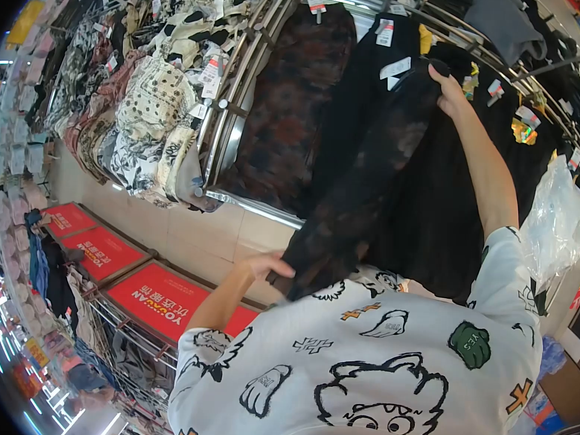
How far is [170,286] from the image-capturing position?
4.445ft

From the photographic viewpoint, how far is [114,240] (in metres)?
1.569

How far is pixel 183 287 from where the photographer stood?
1408 millimetres

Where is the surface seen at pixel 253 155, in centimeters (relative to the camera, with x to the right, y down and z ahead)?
(-10.7, -17.9, 64.6)

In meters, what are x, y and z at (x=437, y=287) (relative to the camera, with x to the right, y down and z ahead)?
(0.403, 0.196, 0.513)

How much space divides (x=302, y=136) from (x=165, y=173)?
39.6cm

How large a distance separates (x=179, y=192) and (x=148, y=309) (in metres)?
0.967

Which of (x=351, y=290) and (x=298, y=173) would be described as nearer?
(x=351, y=290)

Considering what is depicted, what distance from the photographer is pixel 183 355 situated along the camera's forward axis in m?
0.301

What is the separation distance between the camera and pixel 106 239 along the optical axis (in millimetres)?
1533

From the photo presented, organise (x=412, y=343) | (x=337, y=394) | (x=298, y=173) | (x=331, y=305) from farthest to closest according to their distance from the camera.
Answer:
1. (x=298, y=173)
2. (x=331, y=305)
3. (x=412, y=343)
4. (x=337, y=394)

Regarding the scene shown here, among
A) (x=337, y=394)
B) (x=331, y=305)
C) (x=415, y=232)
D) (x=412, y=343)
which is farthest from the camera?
(x=415, y=232)

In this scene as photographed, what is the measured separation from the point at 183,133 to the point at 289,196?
0.346 meters

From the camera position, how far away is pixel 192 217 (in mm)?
1585

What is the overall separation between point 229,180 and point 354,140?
38.0 centimetres

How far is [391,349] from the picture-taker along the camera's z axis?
0.720ft

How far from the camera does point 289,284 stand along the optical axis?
42.8 cm

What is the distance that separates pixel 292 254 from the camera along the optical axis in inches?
17.16

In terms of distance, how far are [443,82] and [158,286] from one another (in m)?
1.725

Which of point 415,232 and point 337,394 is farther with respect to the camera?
point 415,232

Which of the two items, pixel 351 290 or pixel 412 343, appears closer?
pixel 412 343

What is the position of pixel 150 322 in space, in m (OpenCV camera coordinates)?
(-0.770, 0.568, 0.984)

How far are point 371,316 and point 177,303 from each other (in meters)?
1.318
